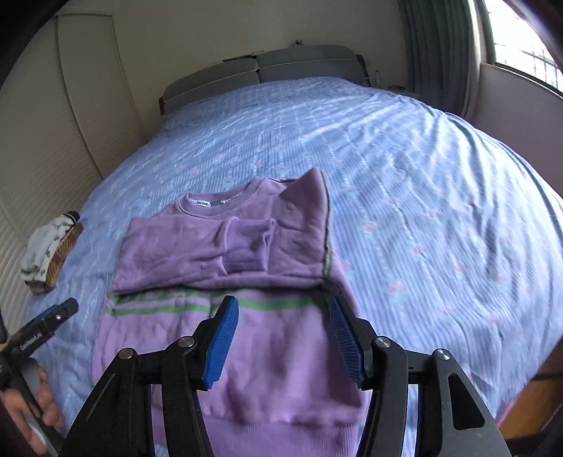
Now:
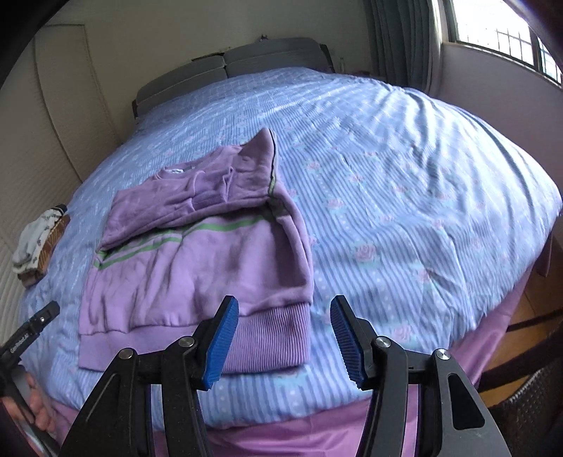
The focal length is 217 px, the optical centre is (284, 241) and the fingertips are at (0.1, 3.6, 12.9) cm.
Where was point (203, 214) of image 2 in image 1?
[238, 284]
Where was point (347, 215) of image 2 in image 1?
[406, 305]
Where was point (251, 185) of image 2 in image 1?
[299, 253]
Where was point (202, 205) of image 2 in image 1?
[236, 268]
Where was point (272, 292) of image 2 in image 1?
[320, 404]
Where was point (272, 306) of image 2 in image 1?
[321, 424]
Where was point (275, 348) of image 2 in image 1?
out of view
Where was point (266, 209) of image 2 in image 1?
[317, 290]
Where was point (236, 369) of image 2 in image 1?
out of view
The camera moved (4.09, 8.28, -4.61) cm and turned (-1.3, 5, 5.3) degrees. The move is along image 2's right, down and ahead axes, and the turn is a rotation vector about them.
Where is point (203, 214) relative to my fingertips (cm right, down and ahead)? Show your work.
Same point in image 1: (238, 284)
Lens distortion: small
Corrected for the turn = (238, 284) rotated by (1.3, -5, -5.3) degrees = (222, 285)
Shift in y = 285 - 214 = 71 px
Pixels from centre = 285 - 241 = 44 px
Depth = (focal length × move down - pixels from centre × move ahead) / shift = (217 × 8.28 - 44 × (-4.61)) / 71 = (1796.76 - (-202.84)) / 71 = 1999.6 / 71 = 28.2 cm
Right of the camera ≈ -11.0 cm
Down from the camera ≈ -3.7 cm
From the fingertips = (right, down, depth) - fingertips = (-11.0, -3.7, 28.2) - (0.1, 3.6, 12.9) = (-11.1, -7.3, 15.3) cm
Between the fingers? no
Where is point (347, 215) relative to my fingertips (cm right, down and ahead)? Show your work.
Same point in image 1: (406, 305)
Lens distortion: too large to triangulate
Depth ≈ 25.3 cm
Right of the camera ≈ 7.6 cm
Down from the camera ≈ -3.2 cm
From the fingertips = (right, down, depth) - fingertips = (7.6, -3.2, 25.3) - (0.1, 3.6, 12.9) = (7.5, -6.8, 12.4) cm
Between the fingers? no
